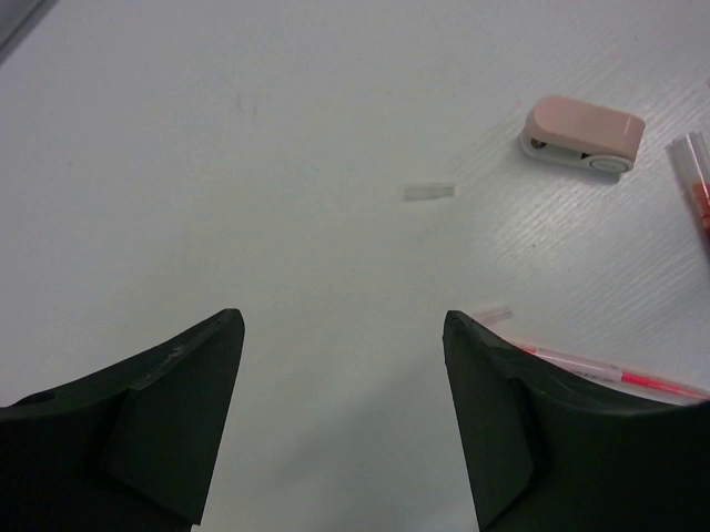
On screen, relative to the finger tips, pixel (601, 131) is higher.
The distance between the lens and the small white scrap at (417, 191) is 11.5 in.
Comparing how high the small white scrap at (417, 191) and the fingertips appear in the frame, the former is higher.
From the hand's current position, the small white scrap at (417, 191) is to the right.
